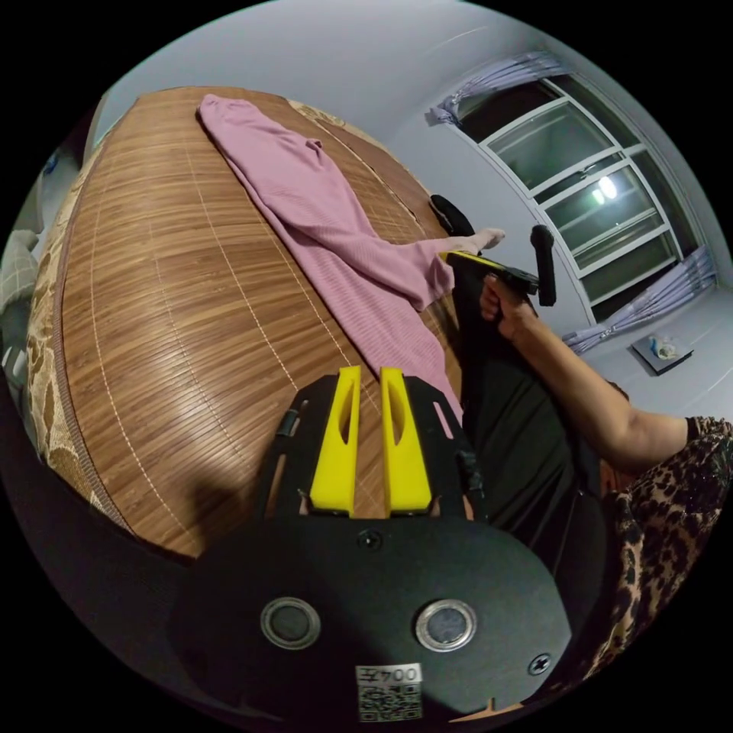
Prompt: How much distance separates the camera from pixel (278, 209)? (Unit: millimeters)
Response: 290 mm

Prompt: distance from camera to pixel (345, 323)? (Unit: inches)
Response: 12.5 in

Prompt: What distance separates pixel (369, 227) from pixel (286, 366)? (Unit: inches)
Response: 16.4 in

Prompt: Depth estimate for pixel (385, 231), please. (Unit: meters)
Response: 0.550 m

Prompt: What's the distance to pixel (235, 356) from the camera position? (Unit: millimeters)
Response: 209 mm

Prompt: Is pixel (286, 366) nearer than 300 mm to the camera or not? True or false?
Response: True

